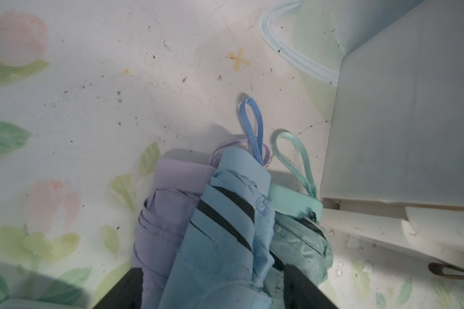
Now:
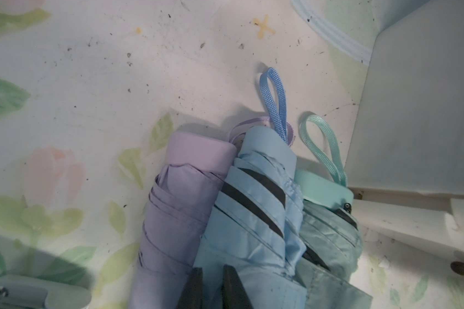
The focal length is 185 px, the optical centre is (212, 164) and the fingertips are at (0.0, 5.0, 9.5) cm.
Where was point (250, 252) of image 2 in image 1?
[219, 265]
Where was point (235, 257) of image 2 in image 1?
[207, 272]
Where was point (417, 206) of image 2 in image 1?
[382, 213]
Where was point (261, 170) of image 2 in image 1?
[232, 187]
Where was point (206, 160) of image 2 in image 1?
[189, 182]
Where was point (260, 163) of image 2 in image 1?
[231, 181]
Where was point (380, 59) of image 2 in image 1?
[346, 80]
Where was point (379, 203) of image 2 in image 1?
[350, 212]
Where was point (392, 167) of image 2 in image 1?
[360, 178]
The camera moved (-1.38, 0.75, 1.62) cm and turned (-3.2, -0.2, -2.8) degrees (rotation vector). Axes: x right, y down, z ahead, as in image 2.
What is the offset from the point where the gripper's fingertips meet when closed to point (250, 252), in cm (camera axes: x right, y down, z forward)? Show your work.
In image 1: (219, 265)
Lens distortion: small
Corrected for the turn = (219, 265) rotated by (3.2, 0.2, 2.8) degrees = (215, 252)
Parallax in x = 215 - 250 = -35 px
Pixels from centre = 215 - 212 = 3 px
Depth = (focal length * move right - pixels from centre * move ahead) / parallax = (185 * (-1.38) - 3 * 1.62) / (-35) = (-255.3 - 4.86) / (-35) = -260.16 / (-35) = 7.4 cm
Right of the camera ~ 1.5 cm
Down from the camera ~ 3.3 cm
Offset = (right, down, depth) - fingertips = (1.5, 3.3, 7.4) - (0.0, 5.0, 9.5) = (1.5, -1.7, -2.1) cm
Would the fingertips close on that exact spot? no
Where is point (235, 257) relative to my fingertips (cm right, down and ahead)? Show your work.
In image 1: (207, 272)
Lens distortion: small
Corrected for the turn = (207, 272) rotated by (3.2, 0.2, 2.8) degrees = (203, 258)
Parallax in x = 203 - 235 = -32 px
Pixels from centre = 203 - 212 = -9 px
Depth = (focal length * move right - pixels from centre * move ahead) / parallax = (185 * (-1.38) - (-9) * 1.62) / (-32) = (-255.3 - (-14.58)) / (-32) = -240.72 / (-32) = 7.5 cm
Right of the camera ~ 1.0 cm
Down from the camera ~ 3.5 cm
Offset = (right, down, depth) - fingertips = (1.0, 3.5, 7.5) - (0.0, 5.0, 9.5) = (1.0, -1.5, -2.0) cm
Would the fingertips close on that exact spot? no
